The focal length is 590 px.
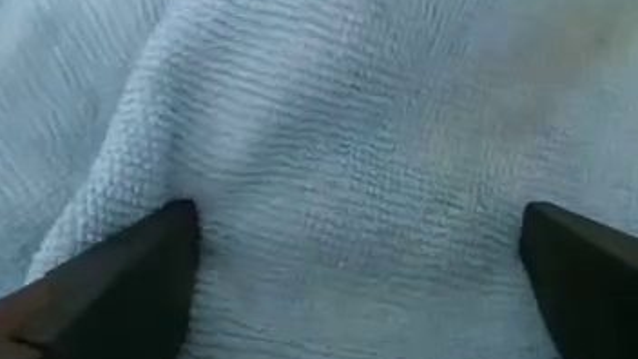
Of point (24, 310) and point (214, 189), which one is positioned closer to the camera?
point (24, 310)

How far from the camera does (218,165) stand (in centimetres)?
10.4

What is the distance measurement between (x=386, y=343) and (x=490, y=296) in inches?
0.84

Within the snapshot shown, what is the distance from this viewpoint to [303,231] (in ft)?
0.35

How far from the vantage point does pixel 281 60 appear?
103mm

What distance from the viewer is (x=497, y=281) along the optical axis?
0.367 feet

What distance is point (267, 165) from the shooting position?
10.5 cm

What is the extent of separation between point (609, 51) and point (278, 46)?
6.7cm

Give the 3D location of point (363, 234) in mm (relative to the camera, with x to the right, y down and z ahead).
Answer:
(8, 10, 107)

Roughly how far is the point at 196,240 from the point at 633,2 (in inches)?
3.88

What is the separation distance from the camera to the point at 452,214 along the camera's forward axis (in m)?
0.11

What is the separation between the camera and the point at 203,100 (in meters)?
0.10

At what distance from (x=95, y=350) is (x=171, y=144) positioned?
0.140 feet

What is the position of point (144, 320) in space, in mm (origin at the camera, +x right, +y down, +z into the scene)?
(-24, 19, 82)

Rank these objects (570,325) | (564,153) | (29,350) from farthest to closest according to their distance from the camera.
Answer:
(564,153) → (570,325) → (29,350)

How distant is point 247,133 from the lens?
4.09 inches

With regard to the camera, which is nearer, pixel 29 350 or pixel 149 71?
pixel 29 350

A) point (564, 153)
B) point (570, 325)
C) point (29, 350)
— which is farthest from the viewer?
point (564, 153)

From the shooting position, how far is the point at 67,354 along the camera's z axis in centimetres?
6.3

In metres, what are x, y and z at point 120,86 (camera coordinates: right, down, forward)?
(-0.037, -0.017, 0.108)

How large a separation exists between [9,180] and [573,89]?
0.11 m

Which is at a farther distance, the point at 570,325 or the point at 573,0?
the point at 573,0

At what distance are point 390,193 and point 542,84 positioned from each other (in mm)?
38
